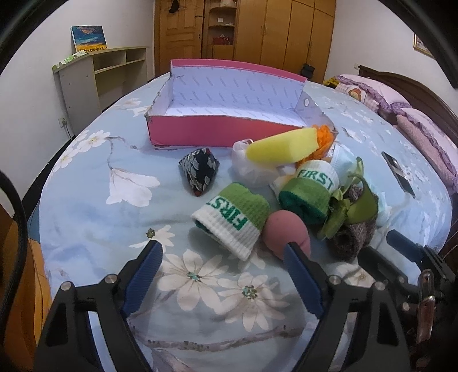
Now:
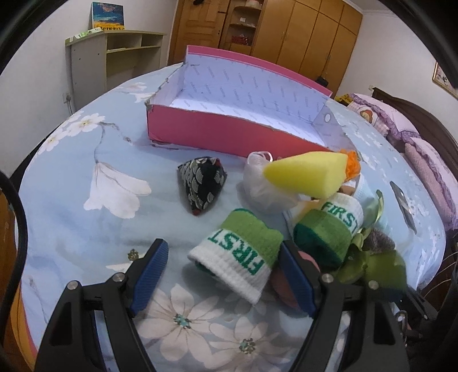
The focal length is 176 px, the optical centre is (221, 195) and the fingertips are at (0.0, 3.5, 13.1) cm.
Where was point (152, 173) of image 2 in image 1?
[159, 170]
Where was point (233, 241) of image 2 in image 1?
[221, 202]
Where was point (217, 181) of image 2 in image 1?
[210, 166]
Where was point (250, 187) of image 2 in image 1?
[238, 168]
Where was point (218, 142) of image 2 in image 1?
[210, 138]
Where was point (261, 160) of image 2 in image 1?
[244, 145]
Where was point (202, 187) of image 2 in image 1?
[199, 172]
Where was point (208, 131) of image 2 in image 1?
[199, 130]
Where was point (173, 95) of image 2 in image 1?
[166, 105]
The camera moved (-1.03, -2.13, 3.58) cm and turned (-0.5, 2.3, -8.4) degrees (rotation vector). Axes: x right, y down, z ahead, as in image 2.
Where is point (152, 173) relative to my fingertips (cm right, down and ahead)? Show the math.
Same point in image 1: (159, 170)
Lens distortion: too large to triangulate
Estimated depth ≈ 15.5 cm
Right of the camera ≈ -6.5 cm
Down from the camera ≈ -2.1 cm
Offset = (right, down, depth) - fingertips = (-6.5, -2.1, 15.5) - (0.0, 3.5, 13.1) = (-6.5, -5.6, 2.4) cm
Between the fingers? no
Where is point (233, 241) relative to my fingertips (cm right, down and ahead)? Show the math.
Same point in image 1: (221, 202)
Lens distortion: small
Corrected for the turn = (221, 202) rotated by (0.5, -2.3, 8.4) degrees = (213, 200)
Parallax in y = 200 - 241 = -41 px
Pixels from centre = 200 - 195 = 5 px
Depth = (focal length × move down - pixels from centre × move ahead) / parallax = (176 × (-2.13) - 5 × 3.58) / (-41) = (-374.88 - 17.9) / (-41) = -392.78 / (-41) = 9.6 cm
Right of the camera = (x - centre x) × depth / focal length = (233 - 221) × 9.6 / 176 = 0.7 cm
Down from the camera = (y - centre y) × depth / focal length = (241 - 195) × 9.6 / 176 = 2.5 cm
Offset = (right, down, depth) - fingertips = (0.7, 2.5, 9.6) - (0.0, 3.5, 13.1) = (0.7, -1.0, -3.5) cm
Between the fingers? maybe
